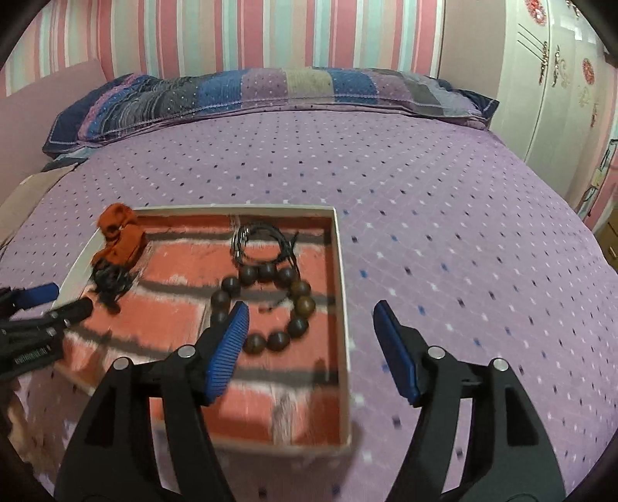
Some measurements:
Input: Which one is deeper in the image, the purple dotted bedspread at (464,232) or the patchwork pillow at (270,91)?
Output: The patchwork pillow, I'd say.
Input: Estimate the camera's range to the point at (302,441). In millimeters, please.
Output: Estimated at 130 mm.
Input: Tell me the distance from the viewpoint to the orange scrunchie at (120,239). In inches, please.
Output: 8.6 in from the camera.
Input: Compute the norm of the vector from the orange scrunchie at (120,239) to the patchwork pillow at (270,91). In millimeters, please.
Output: About 708 mm, straight-line.
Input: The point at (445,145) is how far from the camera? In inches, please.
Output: About 21.8 in.
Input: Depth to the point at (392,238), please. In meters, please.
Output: It's about 0.283 m away.
